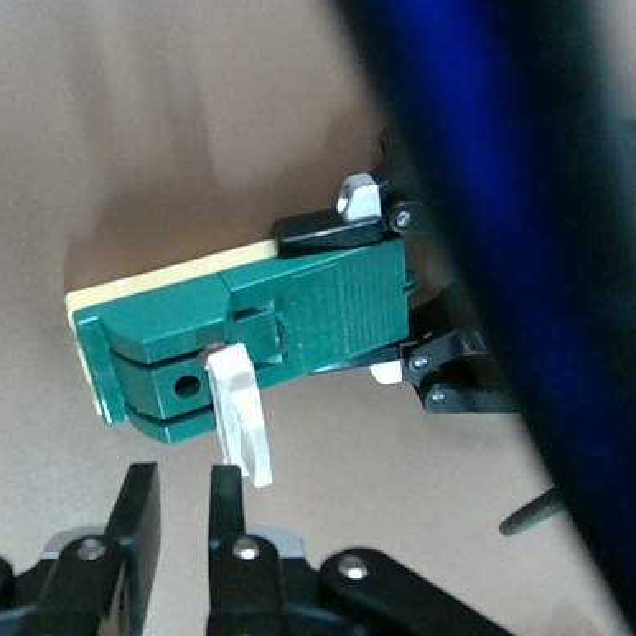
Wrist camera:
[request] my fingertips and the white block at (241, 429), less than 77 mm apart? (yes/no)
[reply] Yes.
